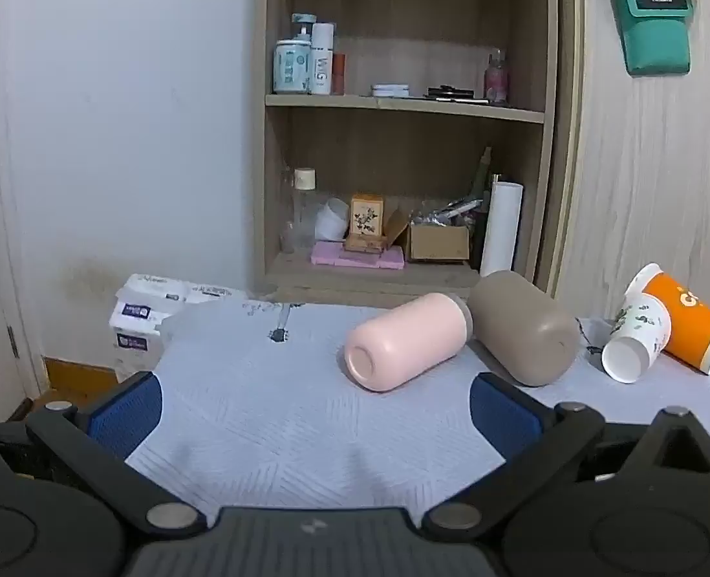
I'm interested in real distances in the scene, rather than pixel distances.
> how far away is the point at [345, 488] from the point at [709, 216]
My estimate is 80 cm.
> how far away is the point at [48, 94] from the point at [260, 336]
My estimate is 109 cm.
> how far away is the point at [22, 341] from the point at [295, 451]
My estimate is 137 cm.
